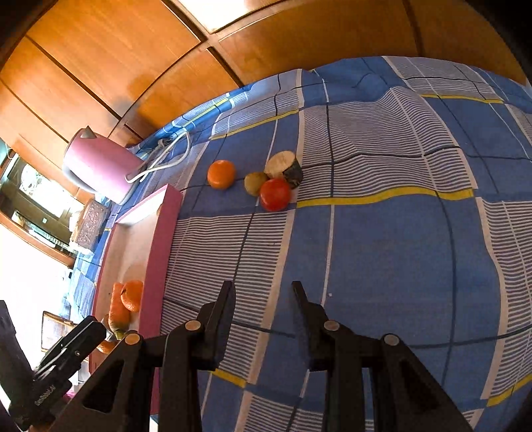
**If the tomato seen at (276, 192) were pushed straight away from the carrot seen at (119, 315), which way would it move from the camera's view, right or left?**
right

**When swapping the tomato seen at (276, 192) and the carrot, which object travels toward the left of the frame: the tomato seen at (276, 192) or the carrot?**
the tomato

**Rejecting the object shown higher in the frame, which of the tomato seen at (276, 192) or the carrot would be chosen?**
the carrot

